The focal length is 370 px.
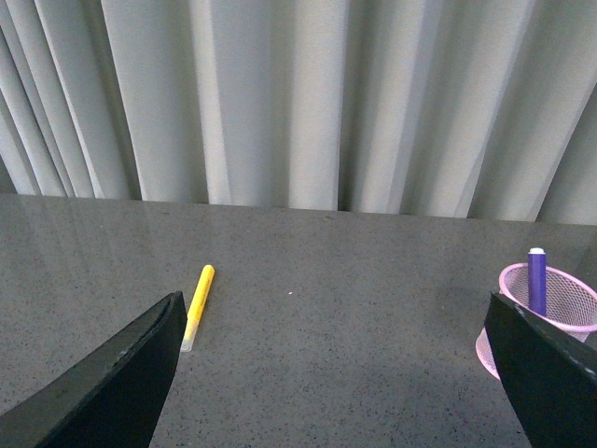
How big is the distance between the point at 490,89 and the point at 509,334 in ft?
1.83

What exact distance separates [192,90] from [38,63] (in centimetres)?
21.9

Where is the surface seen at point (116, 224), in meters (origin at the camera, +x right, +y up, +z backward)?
(-0.302, 0.008, -0.614)

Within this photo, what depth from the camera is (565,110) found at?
56.1cm

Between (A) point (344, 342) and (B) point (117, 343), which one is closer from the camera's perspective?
(B) point (117, 343)

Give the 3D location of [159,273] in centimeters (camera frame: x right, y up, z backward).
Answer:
(-19.0, -5.9, -50.6)

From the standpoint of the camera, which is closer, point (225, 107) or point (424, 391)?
point (424, 391)

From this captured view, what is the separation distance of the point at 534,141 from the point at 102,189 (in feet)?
2.45

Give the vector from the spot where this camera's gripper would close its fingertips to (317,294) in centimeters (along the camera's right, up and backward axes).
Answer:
(1.6, -6.2, -37.7)

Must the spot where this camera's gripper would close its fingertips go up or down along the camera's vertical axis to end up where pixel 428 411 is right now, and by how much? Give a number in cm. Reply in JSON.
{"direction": "down", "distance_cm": 14.8}

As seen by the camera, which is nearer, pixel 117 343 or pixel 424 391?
pixel 117 343

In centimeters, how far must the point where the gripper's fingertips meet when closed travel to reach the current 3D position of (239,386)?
29.6

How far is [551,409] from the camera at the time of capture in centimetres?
7.8

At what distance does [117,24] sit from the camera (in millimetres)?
507

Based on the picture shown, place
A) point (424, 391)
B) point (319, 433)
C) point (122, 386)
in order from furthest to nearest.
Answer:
point (424, 391) → point (319, 433) → point (122, 386)

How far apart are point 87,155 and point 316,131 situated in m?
0.39

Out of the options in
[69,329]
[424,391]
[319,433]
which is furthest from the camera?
[69,329]

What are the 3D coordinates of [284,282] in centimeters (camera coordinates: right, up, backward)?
(-1.9, -7.1, -49.9)

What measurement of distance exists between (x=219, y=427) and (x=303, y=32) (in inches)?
19.83

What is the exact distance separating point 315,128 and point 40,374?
18.62 inches

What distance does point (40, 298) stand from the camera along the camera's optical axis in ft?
1.49

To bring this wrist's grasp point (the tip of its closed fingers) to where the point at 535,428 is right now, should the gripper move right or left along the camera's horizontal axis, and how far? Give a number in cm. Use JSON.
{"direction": "right", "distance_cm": 4.4}

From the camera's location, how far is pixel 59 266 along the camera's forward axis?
512 mm

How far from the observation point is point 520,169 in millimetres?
631

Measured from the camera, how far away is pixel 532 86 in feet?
1.90

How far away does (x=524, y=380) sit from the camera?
0.09 meters

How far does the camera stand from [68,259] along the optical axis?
0.53m
